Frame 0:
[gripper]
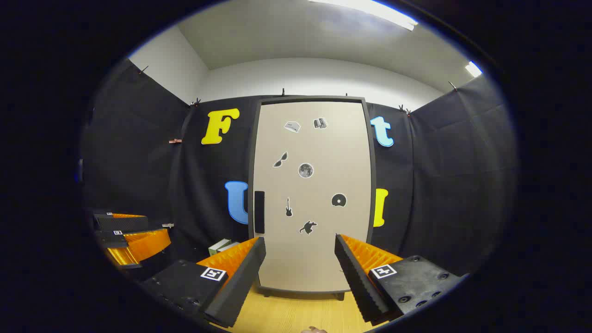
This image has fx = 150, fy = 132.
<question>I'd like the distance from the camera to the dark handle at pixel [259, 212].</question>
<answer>41.8 cm</answer>
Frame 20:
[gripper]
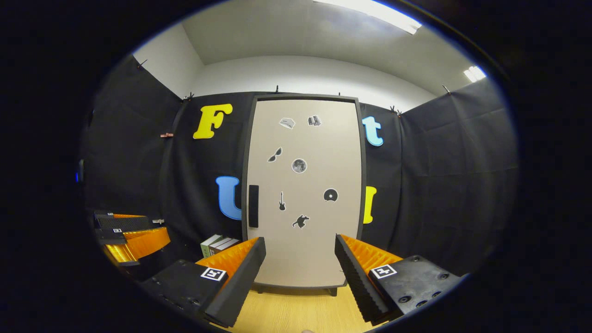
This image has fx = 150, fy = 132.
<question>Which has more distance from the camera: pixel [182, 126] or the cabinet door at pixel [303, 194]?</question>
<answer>pixel [182, 126]</answer>
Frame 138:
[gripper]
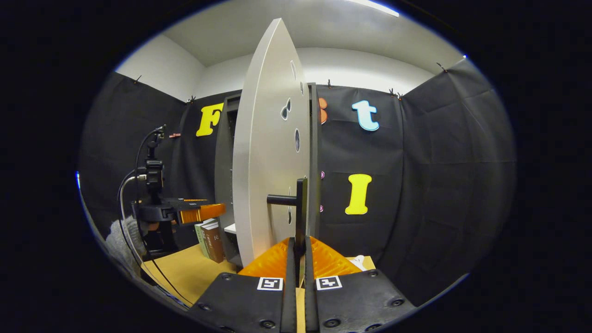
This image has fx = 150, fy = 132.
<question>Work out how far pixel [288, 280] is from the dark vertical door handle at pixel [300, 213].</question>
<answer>6.2 cm</answer>
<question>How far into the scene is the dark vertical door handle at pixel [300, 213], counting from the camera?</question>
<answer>11.4 cm</answer>
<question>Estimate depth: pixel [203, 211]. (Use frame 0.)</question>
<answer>85.8 cm</answer>
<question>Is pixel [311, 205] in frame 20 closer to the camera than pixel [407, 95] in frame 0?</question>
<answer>yes</answer>
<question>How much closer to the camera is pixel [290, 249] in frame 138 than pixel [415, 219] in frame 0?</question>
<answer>70.9 cm</answer>
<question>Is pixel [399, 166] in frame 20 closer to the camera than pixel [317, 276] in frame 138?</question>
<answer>no</answer>
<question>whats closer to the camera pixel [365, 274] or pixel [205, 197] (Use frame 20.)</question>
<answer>pixel [365, 274]</answer>
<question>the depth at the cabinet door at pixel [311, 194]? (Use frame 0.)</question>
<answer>42.6 cm</answer>
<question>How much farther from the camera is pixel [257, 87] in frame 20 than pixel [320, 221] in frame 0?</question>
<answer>71.8 cm</answer>
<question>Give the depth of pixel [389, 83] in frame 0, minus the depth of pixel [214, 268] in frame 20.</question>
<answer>101.8 cm</answer>
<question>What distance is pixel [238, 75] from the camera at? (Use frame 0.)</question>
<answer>121.9 cm</answer>
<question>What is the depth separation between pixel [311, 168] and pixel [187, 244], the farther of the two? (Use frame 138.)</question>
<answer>40.2 cm</answer>
